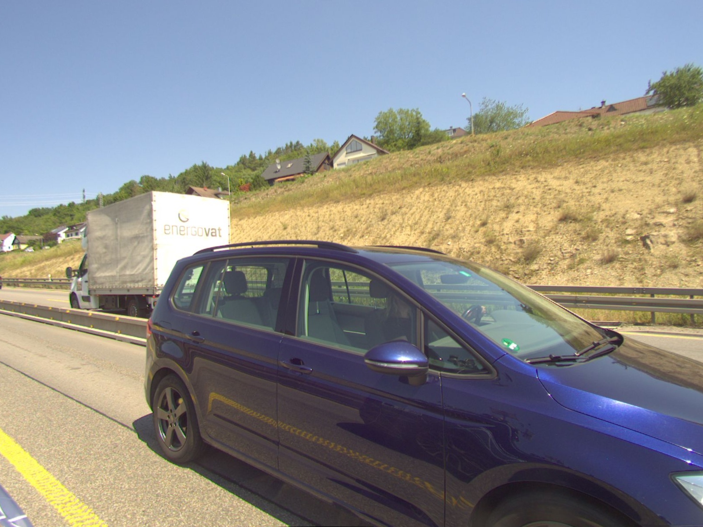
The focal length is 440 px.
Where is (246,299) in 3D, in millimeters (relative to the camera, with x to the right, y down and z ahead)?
(-1133, 379, 4683)

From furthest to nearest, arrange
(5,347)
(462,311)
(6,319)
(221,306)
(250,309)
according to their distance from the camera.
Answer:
(6,319) → (5,347) → (250,309) → (221,306) → (462,311)

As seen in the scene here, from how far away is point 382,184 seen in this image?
30.3 m

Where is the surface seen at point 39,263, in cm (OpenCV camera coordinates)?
(-4366, -6, 5919)

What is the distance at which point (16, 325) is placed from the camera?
39.4 ft

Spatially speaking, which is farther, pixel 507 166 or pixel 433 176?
pixel 433 176

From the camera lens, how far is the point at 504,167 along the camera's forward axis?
2489 cm

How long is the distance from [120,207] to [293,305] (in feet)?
31.9

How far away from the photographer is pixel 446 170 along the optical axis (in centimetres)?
2729

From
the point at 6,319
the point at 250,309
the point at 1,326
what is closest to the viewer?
the point at 250,309

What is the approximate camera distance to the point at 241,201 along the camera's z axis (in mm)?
11621

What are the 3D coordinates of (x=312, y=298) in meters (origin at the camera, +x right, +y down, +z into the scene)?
(-0.36, 0.31, 3.98)

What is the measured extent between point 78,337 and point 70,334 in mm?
779

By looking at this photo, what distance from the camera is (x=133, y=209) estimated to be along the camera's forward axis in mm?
11135

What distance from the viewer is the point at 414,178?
28.7 meters

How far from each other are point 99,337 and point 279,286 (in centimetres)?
882

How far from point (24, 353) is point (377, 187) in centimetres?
2471

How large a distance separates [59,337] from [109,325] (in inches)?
55.2

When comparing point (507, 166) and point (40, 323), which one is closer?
point (40, 323)

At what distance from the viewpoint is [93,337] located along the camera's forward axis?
9648mm

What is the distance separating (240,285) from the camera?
461 cm

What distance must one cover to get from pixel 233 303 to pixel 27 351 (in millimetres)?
6164
